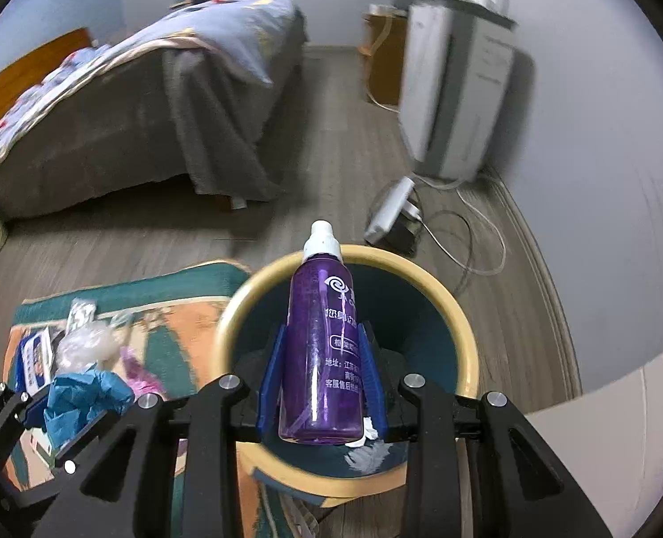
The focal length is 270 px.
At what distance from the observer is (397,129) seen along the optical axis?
1.042m

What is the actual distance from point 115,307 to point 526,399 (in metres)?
0.762

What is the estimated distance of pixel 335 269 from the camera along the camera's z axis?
131 mm

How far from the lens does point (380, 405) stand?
73 mm

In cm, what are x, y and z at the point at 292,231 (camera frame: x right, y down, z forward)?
(-9.9, -9.4, 68.2)

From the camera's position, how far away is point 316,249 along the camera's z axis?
143 mm

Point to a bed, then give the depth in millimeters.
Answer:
(156, 107), 444 millimeters

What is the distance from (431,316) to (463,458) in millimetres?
334

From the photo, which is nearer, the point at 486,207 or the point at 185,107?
the point at 185,107

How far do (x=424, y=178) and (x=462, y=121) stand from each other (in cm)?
23.8

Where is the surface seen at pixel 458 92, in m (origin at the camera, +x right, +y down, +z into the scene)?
(0.364, -0.491, 0.589)

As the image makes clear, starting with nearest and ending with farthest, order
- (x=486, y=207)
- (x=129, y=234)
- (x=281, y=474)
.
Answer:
(x=281, y=474), (x=129, y=234), (x=486, y=207)

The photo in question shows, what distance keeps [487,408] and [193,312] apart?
0.984 feet

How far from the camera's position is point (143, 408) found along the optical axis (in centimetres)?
5.7

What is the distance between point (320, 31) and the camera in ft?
6.604

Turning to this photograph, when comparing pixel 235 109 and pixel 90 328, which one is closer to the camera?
pixel 90 328

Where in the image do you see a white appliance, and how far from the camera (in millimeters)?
[454,94], 596 millimeters

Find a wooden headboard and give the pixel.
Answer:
(23, 72)

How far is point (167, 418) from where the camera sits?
6.2cm

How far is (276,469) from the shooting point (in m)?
0.177
